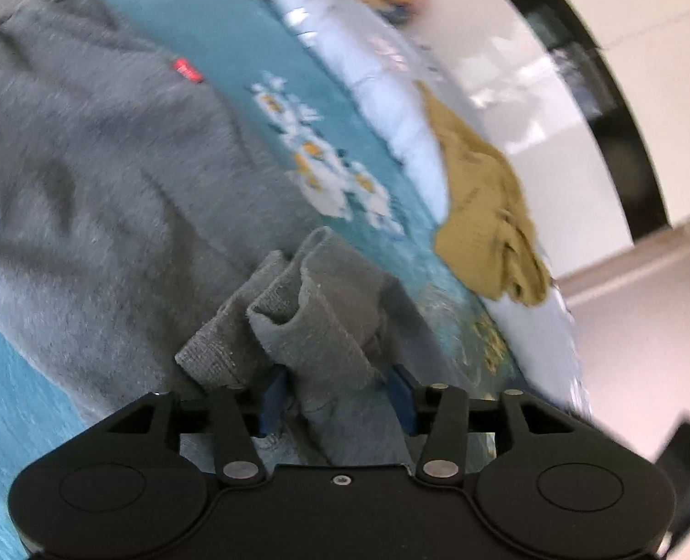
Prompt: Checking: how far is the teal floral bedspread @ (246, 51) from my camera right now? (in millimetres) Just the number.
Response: 300

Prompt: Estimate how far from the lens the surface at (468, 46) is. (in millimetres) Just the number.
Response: 1280

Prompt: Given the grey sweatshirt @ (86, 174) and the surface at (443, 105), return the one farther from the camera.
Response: surface at (443, 105)

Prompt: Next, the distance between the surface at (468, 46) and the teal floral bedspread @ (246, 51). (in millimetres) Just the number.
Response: 1486

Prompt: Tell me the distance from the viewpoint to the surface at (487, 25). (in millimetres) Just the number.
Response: 1186

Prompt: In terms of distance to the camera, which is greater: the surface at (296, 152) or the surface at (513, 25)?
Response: surface at (513, 25)

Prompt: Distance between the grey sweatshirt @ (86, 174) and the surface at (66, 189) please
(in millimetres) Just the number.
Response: 13

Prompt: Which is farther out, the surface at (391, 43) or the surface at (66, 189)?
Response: surface at (391, 43)

